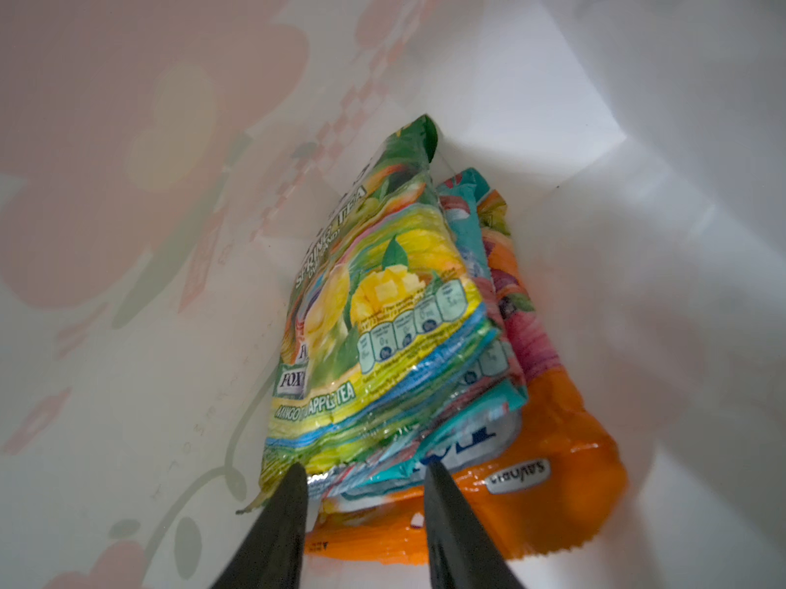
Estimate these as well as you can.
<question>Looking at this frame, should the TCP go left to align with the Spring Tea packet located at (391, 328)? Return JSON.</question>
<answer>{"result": false}</answer>
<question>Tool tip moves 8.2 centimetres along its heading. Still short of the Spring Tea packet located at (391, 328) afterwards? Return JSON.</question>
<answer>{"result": false}</answer>
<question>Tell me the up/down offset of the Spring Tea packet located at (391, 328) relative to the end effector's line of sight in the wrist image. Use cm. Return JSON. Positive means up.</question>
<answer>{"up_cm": 1.6}</answer>
